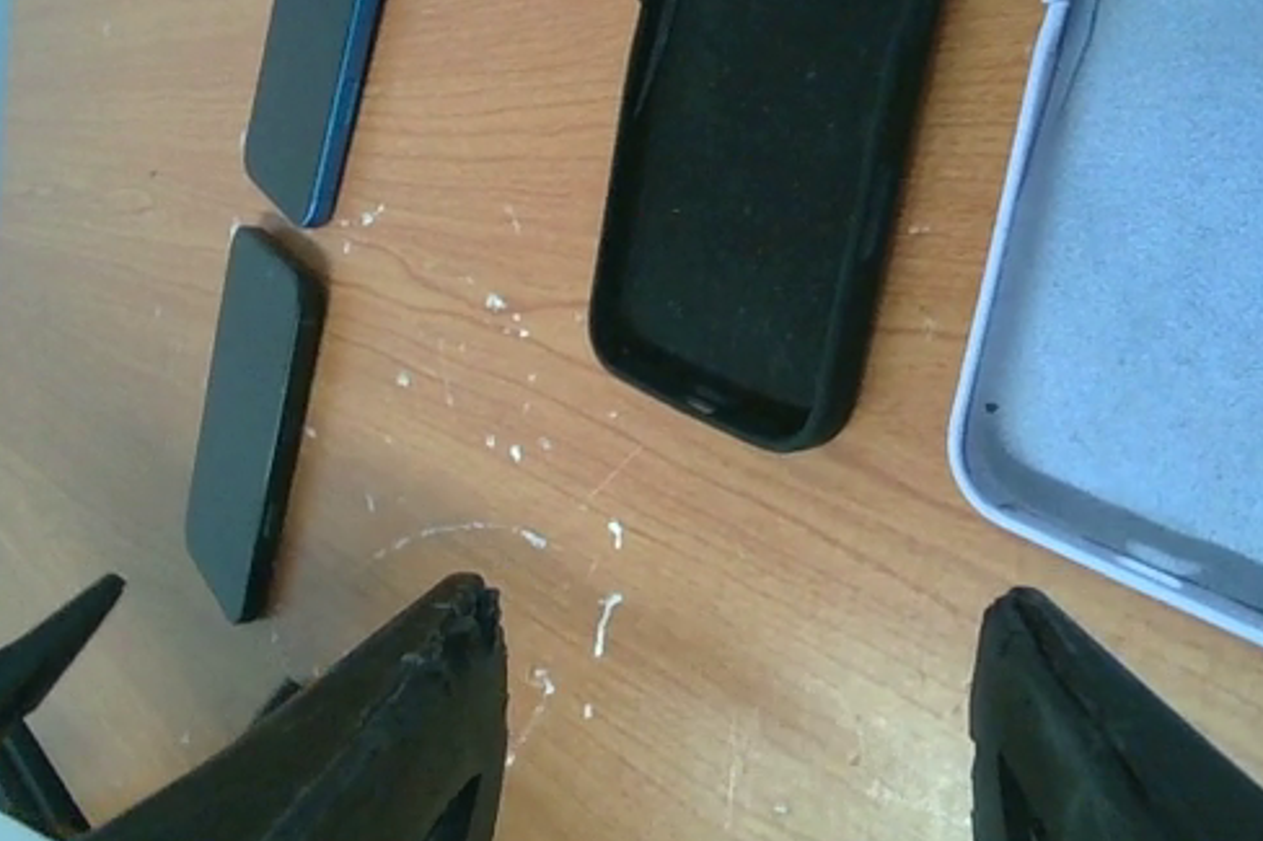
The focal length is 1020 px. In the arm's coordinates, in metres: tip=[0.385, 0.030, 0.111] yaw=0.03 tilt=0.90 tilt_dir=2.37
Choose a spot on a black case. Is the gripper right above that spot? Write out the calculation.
Black case: at (788, 6)
Spot straight below the gripper: (1130, 519)
Error right in the picture: about -0.066 m
Error up in the picture: about 0.103 m
Picture right, in the arm's axes = (cos(yaw), sin(yaw)) = (cos(0.03), sin(0.03)) = (1.000, 0.030)
Picture up, in the arm's axes = (-sin(yaw), cos(yaw)) = (-0.030, 1.000)
Move = error right * picture right + error up * picture up = -0.066 * (1.000, 0.030) + 0.103 * (-0.030, 1.000) = (-0.069, 0.101) m
Goal = tip + move = (0.385, 0.030) + (-0.069, 0.101) = (0.316, 0.131) m
Distance to move = sqrt((-0.069)^2 + 0.101^2) = 0.122 m
Lined up (within 0.02 m)? 0.122 >= 0.02, so no
